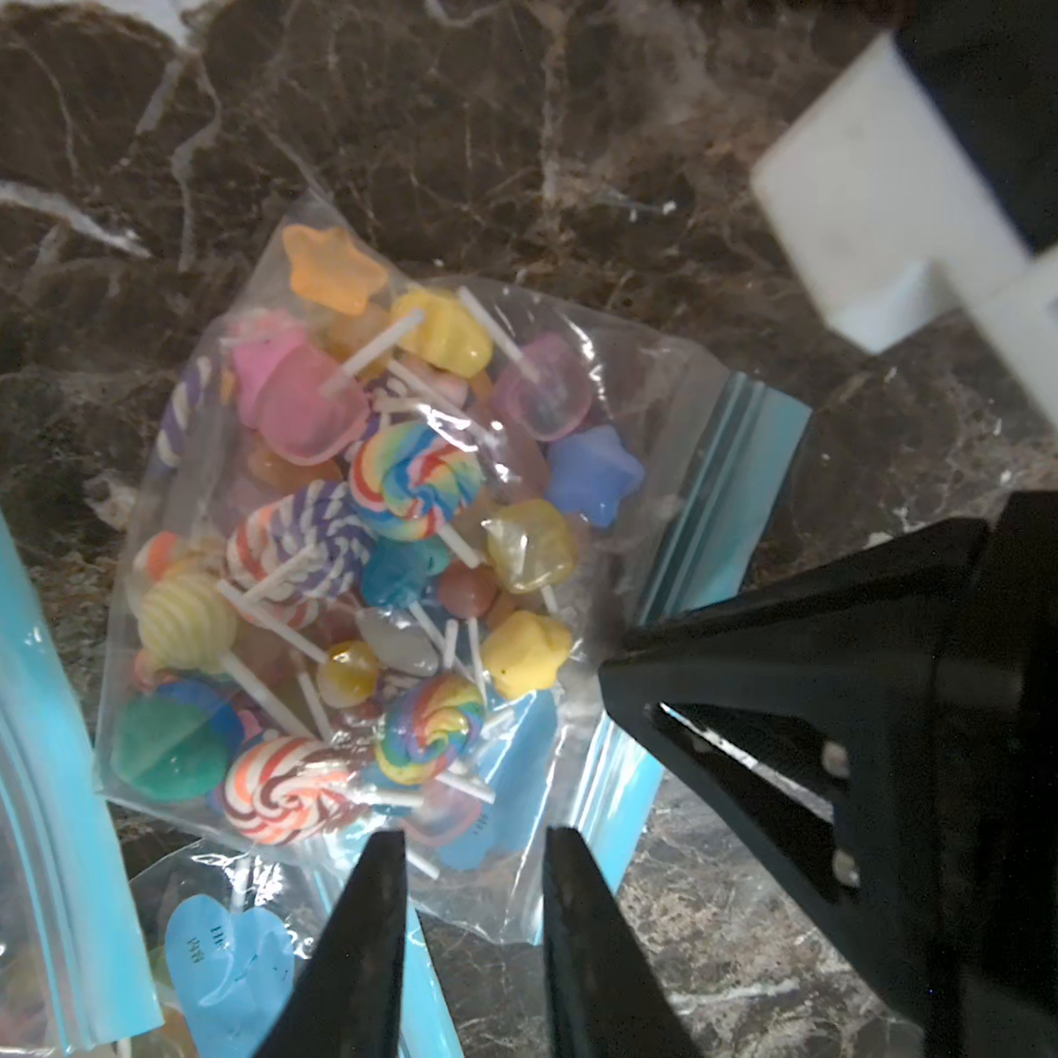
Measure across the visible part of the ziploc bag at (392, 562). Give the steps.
True size ≈ 13.6 cm
Edge pixels: (284, 859), (495, 283)
Size in pixels = sqrt((495 - 284)^2 + (859 - 283)^2) = 613 px
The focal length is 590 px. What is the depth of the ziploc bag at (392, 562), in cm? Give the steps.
Depth = focal length * true size / size in pixels = 590 * 13.6 / 613 = 13.1 cm
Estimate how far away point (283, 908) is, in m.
0.164
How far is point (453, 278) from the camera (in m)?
0.144
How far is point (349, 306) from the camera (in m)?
0.123
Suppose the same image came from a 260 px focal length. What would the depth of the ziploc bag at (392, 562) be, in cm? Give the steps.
Depth = focal length * true size / size in pixels = 260 * 13.6 / 613 = 5.8 cm
